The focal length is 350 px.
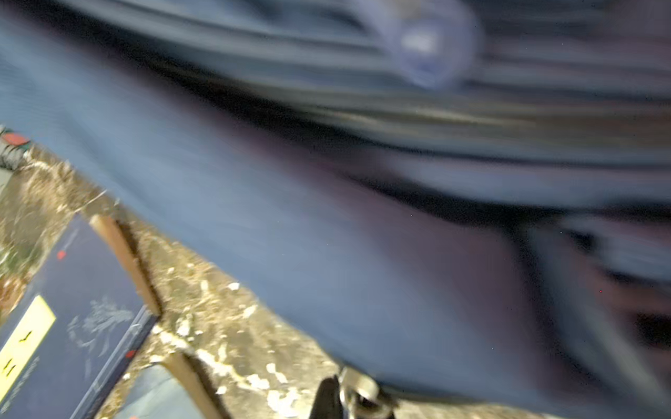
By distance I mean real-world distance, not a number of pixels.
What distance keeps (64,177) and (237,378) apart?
1.189 feet

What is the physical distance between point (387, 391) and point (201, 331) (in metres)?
0.201

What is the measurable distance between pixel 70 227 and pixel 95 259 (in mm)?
42

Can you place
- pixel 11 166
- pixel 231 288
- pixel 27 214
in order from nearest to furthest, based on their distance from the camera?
pixel 231 288 < pixel 27 214 < pixel 11 166

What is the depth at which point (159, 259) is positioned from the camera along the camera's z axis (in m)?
0.299

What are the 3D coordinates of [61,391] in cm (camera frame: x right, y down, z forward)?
(-21.8, 13.5, 29.4)

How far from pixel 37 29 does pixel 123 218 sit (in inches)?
12.60

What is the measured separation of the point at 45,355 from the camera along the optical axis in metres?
0.311

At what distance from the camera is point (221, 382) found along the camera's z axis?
0.232 metres

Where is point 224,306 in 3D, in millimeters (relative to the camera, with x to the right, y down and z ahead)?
(-76, 62, 248)

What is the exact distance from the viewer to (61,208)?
41.5 centimetres

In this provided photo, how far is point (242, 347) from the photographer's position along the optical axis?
0.757 feet

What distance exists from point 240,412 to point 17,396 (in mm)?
237

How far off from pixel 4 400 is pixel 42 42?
391mm

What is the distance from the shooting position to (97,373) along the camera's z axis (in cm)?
28.2

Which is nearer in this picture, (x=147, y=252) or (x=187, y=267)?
(x=187, y=267)

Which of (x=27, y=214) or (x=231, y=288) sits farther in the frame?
(x=27, y=214)

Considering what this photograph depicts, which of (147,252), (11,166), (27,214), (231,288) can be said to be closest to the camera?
(231,288)

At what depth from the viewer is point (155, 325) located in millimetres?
278

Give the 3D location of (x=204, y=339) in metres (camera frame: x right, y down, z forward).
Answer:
(-0.089, 0.083, 0.249)

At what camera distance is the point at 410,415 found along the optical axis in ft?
0.555

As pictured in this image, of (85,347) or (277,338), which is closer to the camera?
(277,338)

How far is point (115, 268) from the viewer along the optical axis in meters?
0.299
